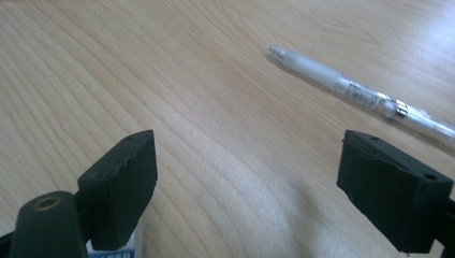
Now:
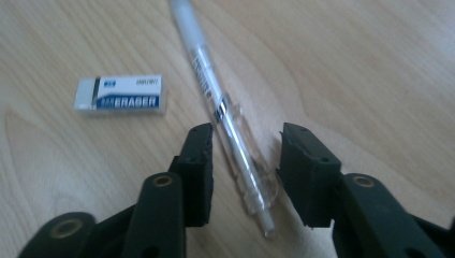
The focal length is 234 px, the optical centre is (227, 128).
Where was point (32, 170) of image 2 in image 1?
out of view
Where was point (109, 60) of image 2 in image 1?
hidden
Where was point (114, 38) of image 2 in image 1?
[82, 170]
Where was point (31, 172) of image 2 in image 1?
out of view
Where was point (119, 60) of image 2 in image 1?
hidden
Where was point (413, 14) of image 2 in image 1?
[375, 114]
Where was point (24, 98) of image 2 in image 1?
out of view
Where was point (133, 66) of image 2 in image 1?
hidden
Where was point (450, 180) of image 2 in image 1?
out of view
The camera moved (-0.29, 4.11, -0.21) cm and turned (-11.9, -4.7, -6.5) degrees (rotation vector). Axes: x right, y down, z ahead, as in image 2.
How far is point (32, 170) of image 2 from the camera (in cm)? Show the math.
In image 1: out of view, so can't triangulate
Estimated depth ≈ 11.4 cm
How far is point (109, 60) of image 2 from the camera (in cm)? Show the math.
In image 1: hidden, so can't triangulate
Estimated depth ≈ 13.4 cm
